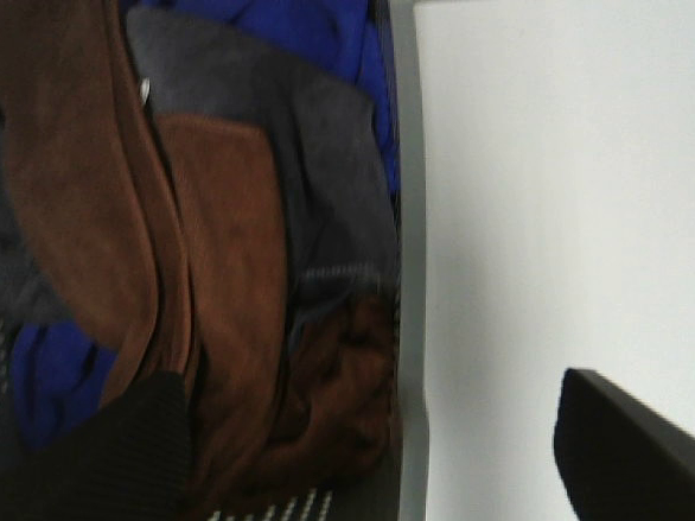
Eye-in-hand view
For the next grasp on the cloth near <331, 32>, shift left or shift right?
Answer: Pretty sure it's left.
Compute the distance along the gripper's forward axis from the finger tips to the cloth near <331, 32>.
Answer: Around 30.2 centimeters forward.
